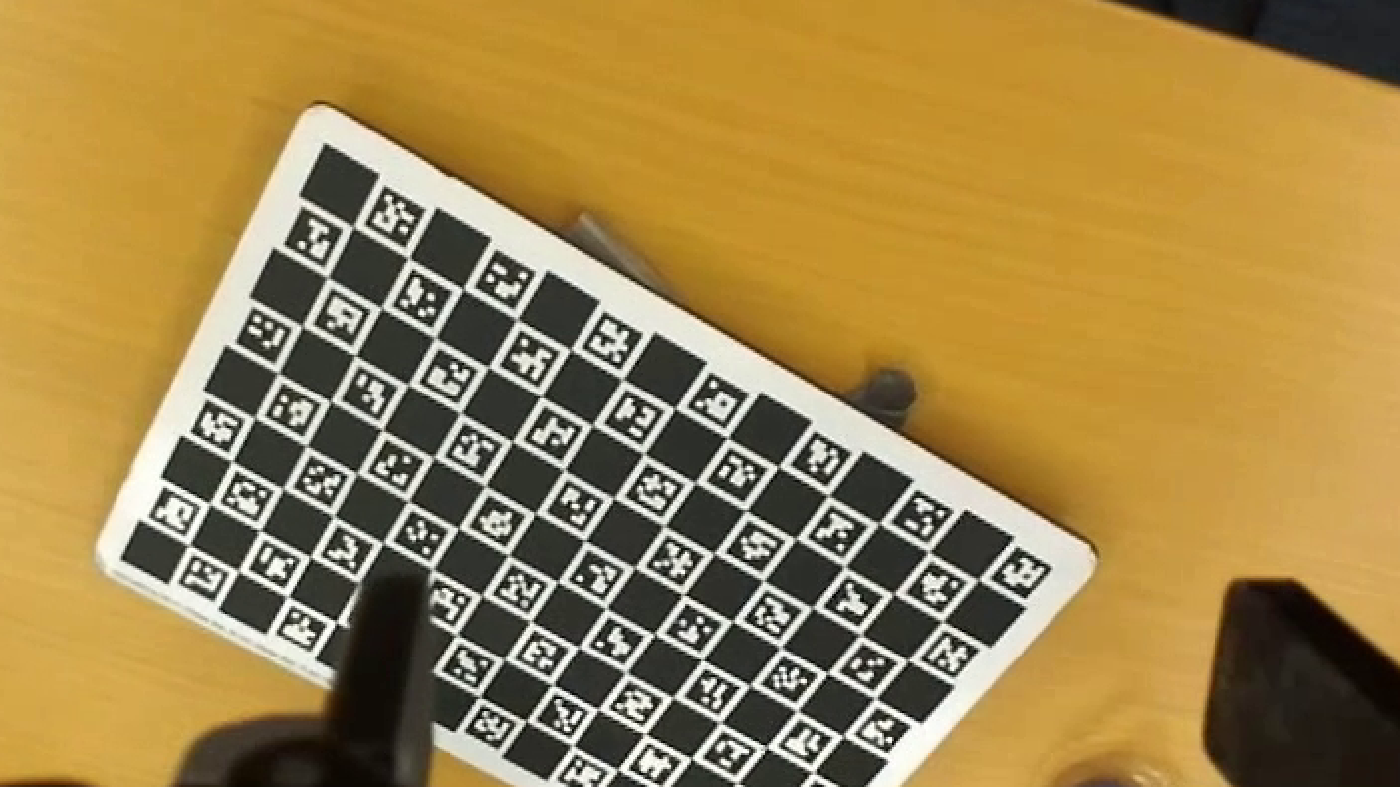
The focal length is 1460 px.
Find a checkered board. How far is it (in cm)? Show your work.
Pixel: (745, 594)
Edges: (200, 331), (953, 726)
Apparent span = √((953 − 200)² + (726 − 331)²) = 850 px
True span ≈ 30.2 cm
Depth = focal length × true span / apparent span = 1460 × 30.2 / 850 = 51.9 cm
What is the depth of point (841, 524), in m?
0.50
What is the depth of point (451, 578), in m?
0.53
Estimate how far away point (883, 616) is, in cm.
51.2
